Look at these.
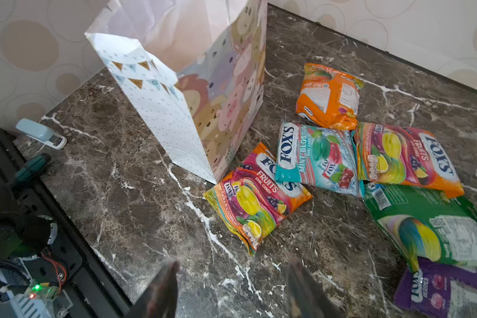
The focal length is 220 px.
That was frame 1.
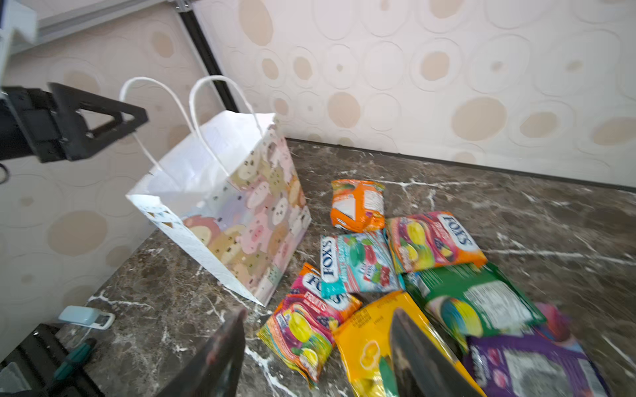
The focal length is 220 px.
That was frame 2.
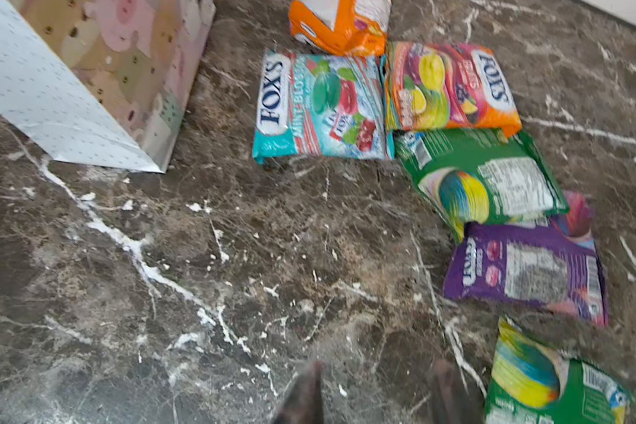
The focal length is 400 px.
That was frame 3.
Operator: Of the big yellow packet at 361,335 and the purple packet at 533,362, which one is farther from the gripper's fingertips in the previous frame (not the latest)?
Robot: The purple packet.
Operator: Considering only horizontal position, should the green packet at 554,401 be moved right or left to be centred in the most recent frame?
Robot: Left.
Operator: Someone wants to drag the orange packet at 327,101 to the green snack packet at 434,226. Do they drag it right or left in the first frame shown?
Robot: Right.
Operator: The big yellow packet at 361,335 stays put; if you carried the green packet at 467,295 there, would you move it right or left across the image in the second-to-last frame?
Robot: Left.
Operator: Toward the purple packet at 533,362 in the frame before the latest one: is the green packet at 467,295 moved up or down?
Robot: Down.
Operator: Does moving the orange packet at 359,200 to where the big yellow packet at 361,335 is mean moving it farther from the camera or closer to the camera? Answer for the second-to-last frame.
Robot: Closer.
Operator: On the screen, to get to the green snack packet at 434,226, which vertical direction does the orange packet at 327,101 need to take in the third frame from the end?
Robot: Down.
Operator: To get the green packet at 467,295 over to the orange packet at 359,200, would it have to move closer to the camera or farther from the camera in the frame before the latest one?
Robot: Farther.
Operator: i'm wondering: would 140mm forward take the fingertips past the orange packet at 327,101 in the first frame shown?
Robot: No.
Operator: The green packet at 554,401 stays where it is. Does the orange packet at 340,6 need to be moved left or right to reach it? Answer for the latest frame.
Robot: Right.
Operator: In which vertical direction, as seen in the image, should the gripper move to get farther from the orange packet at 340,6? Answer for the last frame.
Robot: Down.
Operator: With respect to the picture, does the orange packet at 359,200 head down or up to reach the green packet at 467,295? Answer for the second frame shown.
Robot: Down.
